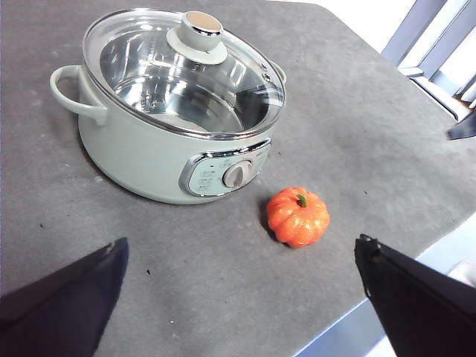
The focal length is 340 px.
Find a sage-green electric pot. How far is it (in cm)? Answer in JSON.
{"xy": [141, 156], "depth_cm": 36.0}
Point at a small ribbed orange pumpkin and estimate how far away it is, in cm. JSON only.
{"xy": [297, 216], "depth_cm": 43.1}
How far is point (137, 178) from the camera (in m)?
0.385
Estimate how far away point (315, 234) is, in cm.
43.9
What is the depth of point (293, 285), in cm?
42.2
